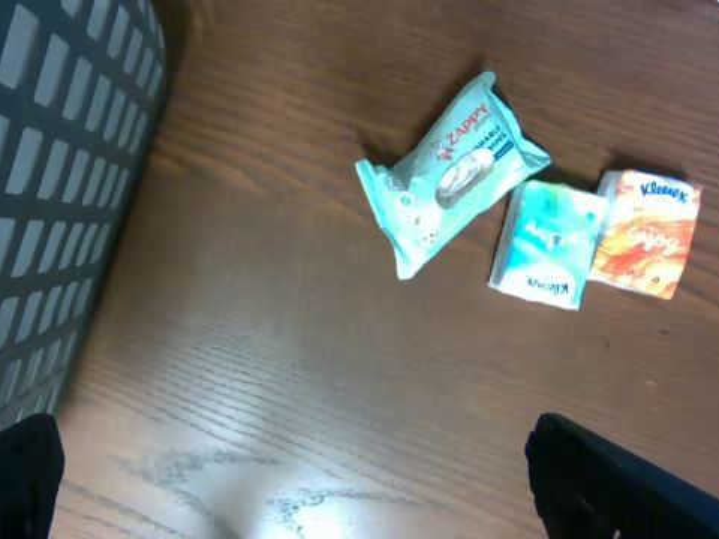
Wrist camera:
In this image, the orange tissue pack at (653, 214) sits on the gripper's right.
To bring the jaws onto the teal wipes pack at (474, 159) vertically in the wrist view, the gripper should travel 3 millimetres up.
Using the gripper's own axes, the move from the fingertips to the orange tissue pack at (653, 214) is 224 millimetres to the right, 27 millimetres down and 211 millimetres forward.
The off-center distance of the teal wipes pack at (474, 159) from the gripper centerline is 112 millimetres to the right.
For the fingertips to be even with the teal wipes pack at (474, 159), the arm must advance 225 millimetres.
